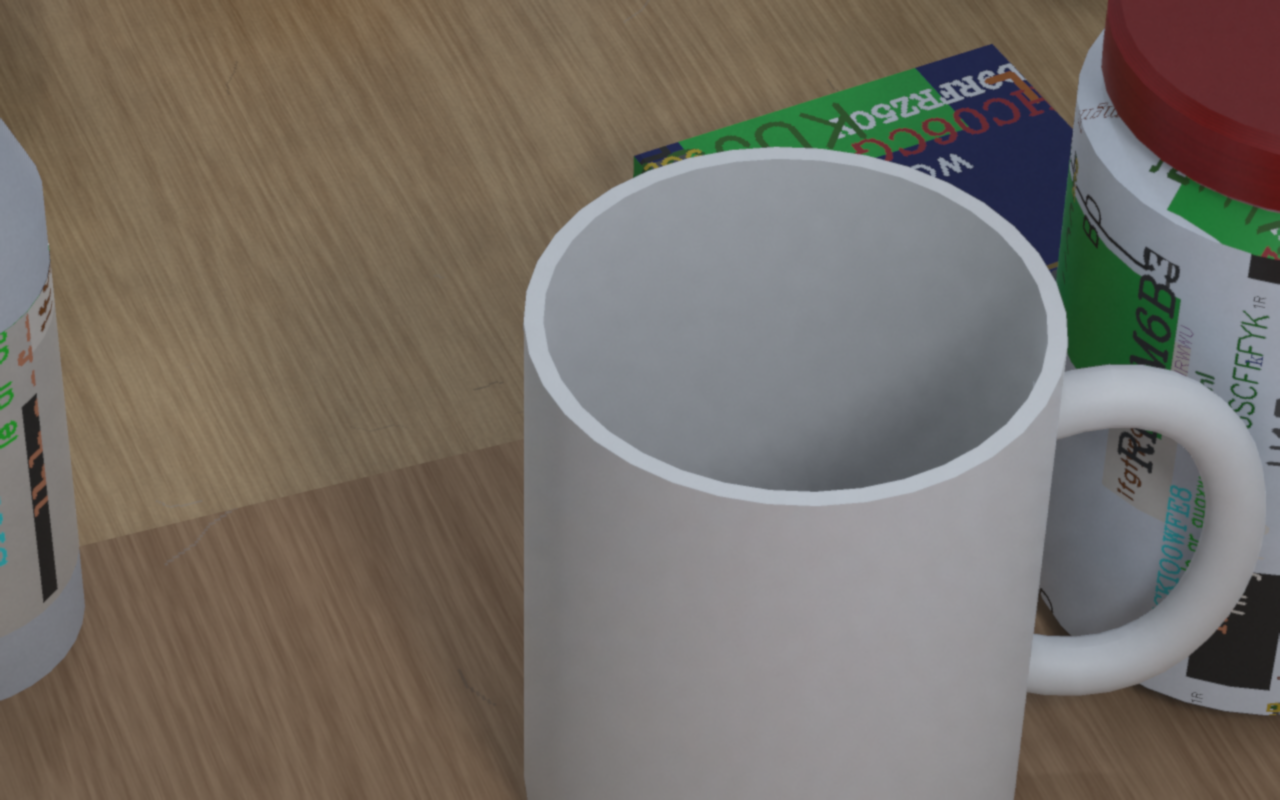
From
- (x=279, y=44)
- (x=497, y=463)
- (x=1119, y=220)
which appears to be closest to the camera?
(x=1119, y=220)

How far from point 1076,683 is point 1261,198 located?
9.5 cm

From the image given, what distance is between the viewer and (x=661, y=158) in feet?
2.585

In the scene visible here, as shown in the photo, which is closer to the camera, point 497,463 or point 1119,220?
point 1119,220

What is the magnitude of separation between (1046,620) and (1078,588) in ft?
0.068

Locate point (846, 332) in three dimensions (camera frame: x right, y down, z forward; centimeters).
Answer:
(3.4, -1.1, 68.9)

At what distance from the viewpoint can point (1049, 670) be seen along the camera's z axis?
27.05 inches

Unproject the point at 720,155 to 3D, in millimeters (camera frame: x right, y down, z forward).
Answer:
(13, -39, 666)

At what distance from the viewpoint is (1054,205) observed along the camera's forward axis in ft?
2.558

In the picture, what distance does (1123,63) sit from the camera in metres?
0.651

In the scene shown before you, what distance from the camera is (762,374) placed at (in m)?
0.697

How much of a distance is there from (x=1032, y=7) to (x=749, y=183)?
22.0cm

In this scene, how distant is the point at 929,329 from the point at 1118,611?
66 millimetres

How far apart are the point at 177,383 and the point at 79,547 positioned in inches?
1.95

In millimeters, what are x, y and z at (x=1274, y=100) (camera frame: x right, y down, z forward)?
(98, -46, 640)

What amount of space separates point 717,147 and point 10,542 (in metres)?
0.171

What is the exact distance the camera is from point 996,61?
31.98 inches

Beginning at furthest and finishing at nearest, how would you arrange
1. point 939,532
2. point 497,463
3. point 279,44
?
point 279,44 > point 497,463 > point 939,532

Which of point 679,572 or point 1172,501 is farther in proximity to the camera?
point 1172,501

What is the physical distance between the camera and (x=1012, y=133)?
795mm

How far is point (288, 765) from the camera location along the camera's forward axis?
705 mm

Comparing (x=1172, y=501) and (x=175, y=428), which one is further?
(x=175, y=428)

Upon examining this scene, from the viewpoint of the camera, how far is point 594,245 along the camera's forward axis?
25.89 inches
